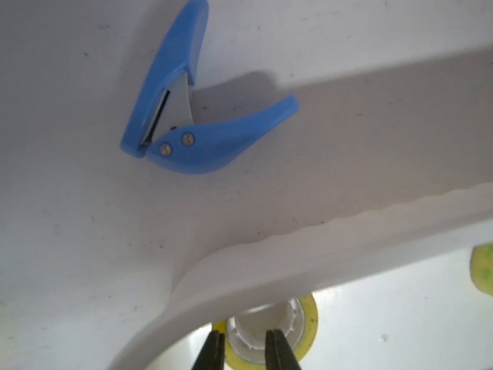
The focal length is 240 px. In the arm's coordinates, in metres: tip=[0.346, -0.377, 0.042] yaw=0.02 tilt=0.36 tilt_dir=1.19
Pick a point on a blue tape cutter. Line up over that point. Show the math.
Blue tape cutter: pixel (205, 144)
Spot straight below the gripper: (240, 302)
Offset right in the image ≈ -0.015 m
Offset up in the image ≈ 0.071 m
Image right, in the arm's axes = (cos(yaw), sin(yaw)) = (cos(0.02), sin(0.02)) = (1.000, 0.020)
Image up, in the arm's axes = (-sin(yaw), cos(yaw)) = (-0.020, 1.000)
Move = offset right · image right + offset up · image up = -0.015 · (1.000, 0.020) + 0.071 · (-0.020, 1.000) = (-0.016, 0.071) m
Goal = tip + move = (0.346, -0.377) + (-0.016, 0.071) = (0.330, -0.306) m
Distance to move = √((-0.016)² + 0.071²) = 0.073 m
Lined up to begin with (within 0.02 m)? 0.073 ≥ 0.02, so no
